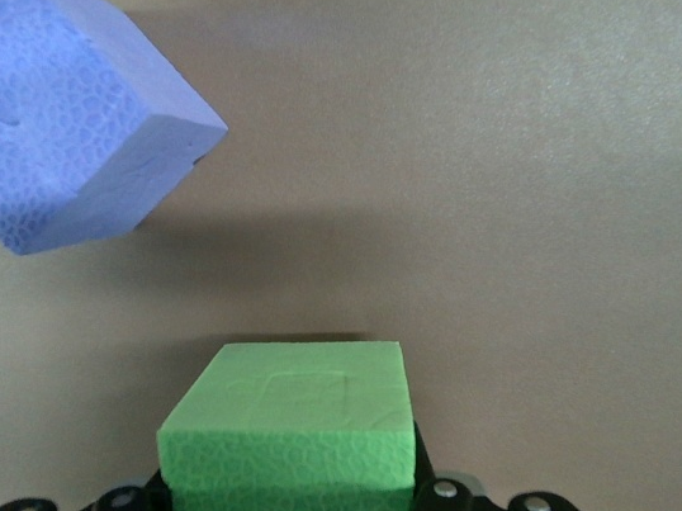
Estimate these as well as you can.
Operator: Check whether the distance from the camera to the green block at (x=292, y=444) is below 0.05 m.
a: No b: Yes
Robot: a
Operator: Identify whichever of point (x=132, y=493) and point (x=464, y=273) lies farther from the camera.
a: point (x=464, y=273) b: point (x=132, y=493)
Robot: a
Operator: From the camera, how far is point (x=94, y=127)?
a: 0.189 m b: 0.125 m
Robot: b
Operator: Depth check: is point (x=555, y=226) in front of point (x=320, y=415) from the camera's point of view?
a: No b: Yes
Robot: a
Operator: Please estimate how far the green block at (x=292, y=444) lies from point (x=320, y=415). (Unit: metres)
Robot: 0.010 m.
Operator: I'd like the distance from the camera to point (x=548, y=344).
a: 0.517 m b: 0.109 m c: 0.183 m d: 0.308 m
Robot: c
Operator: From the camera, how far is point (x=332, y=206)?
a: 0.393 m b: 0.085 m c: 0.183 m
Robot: c
